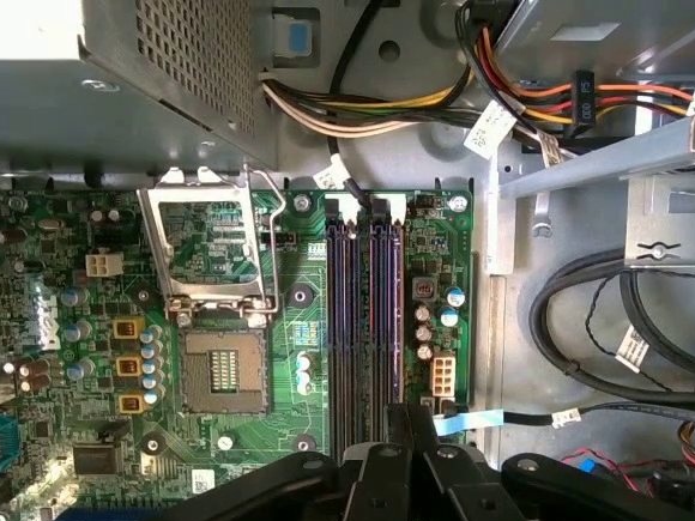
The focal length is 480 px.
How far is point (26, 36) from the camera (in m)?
0.075
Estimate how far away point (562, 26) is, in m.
0.151
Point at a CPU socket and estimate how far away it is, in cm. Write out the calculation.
Position in the image: (224, 359)
Endpoints: (183, 371), (267, 371)
Size in the image = 267 - 183 = 84 px
True size ≈ 4.1 cm
Distance = focal length × true size / size in the image = 480 × 4.1 / 84 = 23.4 cm
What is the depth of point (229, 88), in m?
0.153
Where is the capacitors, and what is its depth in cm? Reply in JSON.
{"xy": [423, 314], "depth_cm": 21.4}
